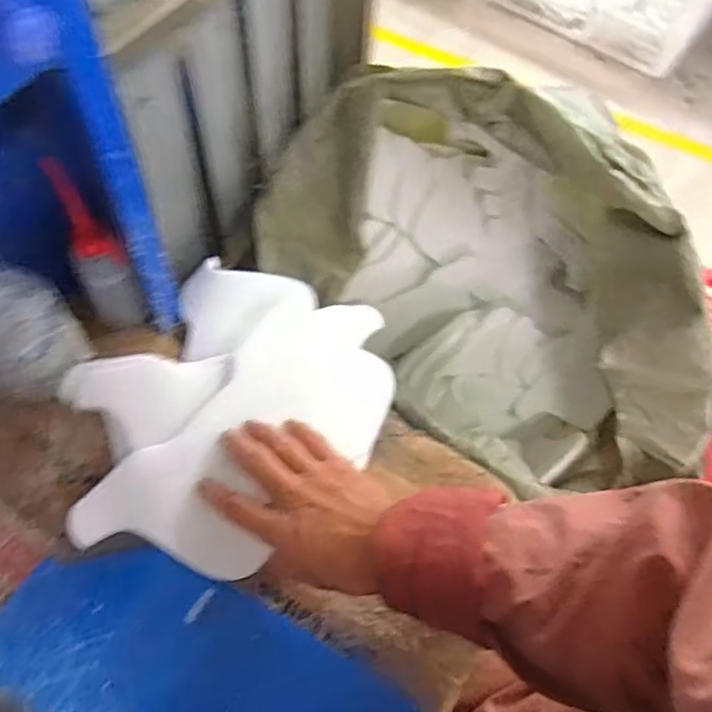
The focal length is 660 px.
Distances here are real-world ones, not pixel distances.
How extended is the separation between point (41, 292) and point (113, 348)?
0.382 feet

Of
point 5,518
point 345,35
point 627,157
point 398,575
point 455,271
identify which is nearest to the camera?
point 398,575

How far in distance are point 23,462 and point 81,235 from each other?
19.6 cm

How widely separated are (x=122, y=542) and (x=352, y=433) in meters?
0.204

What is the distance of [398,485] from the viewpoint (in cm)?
56.3

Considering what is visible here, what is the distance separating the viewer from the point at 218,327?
0.622 m

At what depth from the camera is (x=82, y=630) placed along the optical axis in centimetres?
48.7

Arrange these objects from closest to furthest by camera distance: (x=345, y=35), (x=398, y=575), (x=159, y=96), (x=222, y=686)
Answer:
(x=398, y=575) → (x=222, y=686) → (x=159, y=96) → (x=345, y=35)

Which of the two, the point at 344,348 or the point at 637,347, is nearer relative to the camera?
the point at 344,348

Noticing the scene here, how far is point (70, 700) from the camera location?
18.33 inches

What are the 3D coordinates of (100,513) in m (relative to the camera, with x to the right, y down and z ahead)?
(-0.189, 0.116, 0.491)

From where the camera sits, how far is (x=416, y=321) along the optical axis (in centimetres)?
104.4

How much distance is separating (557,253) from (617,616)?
72.9 centimetres

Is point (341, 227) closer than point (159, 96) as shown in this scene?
No

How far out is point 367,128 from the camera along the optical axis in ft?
2.616

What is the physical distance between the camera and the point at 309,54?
2.860ft

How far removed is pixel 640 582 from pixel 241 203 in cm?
68.4

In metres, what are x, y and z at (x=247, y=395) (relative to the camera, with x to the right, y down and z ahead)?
(-0.091, 0.033, 0.555)

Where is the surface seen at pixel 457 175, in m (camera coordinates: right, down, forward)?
(0.153, -0.273, 1.006)

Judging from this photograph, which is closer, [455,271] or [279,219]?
[279,219]

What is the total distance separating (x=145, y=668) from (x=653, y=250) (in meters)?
0.663

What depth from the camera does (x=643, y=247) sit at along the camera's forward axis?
76.4cm

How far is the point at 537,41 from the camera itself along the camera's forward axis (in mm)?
2003
